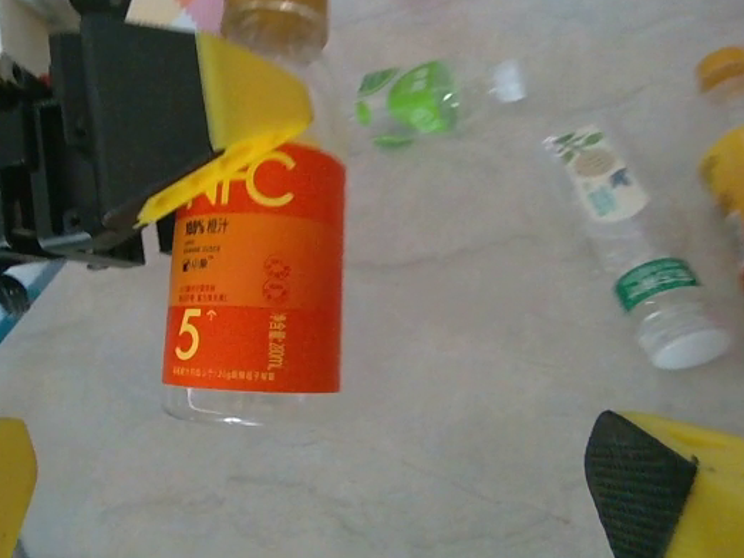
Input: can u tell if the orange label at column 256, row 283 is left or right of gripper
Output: Left, no doubt.
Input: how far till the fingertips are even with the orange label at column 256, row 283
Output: Close to 72 millimeters.
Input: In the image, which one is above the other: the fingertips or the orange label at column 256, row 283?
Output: In the image, the orange label at column 256, row 283 is above the fingertips.
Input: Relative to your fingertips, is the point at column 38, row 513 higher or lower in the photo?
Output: The point at column 38, row 513 is lower in the photo.
